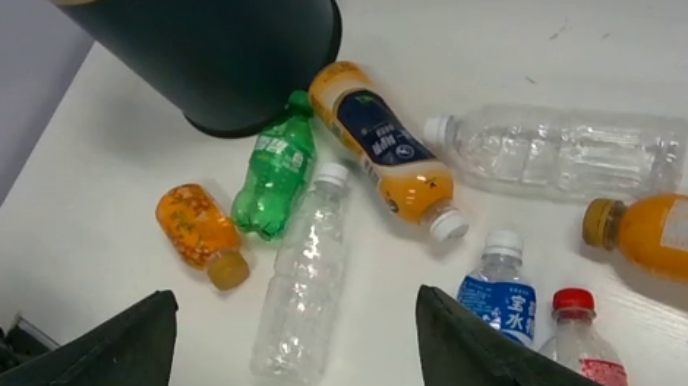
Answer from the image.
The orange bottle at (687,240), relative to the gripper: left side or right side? Right
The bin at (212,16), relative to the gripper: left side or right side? Left
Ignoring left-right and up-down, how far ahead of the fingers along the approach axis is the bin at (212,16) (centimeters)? 40 centimeters
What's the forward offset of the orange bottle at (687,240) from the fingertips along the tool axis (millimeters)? 159 millimeters
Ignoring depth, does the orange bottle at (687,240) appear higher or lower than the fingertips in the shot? Higher
